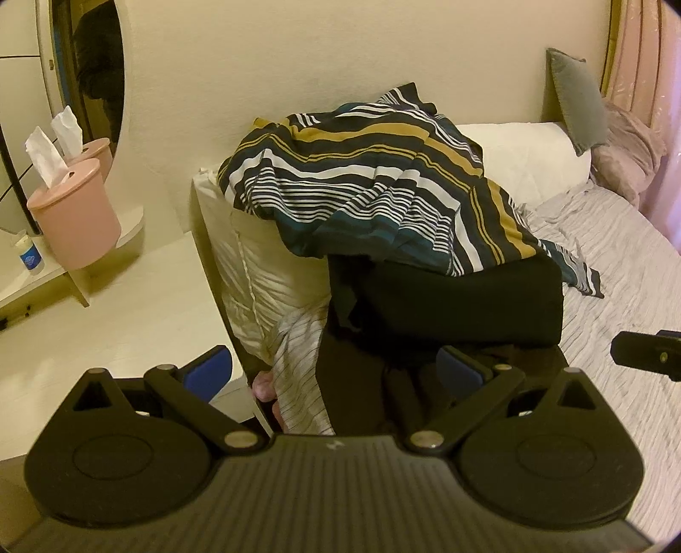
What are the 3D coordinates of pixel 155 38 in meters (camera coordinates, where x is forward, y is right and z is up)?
(0.326, -0.285, 0.373)

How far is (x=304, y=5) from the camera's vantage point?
0.41 m

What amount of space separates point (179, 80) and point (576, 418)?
58.6cm

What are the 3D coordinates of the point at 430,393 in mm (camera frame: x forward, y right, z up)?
(383, 122, -152)

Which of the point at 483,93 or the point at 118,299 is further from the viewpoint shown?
the point at 483,93

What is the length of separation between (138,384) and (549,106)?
1.44 m

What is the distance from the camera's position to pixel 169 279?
49.4 cm

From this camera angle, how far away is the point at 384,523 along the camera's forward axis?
39mm

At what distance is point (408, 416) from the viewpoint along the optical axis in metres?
0.37

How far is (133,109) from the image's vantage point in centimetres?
38.2

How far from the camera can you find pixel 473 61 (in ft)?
2.12

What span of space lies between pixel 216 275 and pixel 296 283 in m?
0.22

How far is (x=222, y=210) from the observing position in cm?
48.6

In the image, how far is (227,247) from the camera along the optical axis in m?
0.54

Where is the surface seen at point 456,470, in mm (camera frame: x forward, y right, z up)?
(51, 23, -38)

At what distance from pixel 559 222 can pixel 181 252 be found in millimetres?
943

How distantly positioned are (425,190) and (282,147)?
8.91 inches

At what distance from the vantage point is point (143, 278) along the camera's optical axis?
0.50 m

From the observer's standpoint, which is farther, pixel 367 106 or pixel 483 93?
pixel 483 93

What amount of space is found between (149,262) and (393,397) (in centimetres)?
49.0

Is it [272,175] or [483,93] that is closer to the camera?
[272,175]
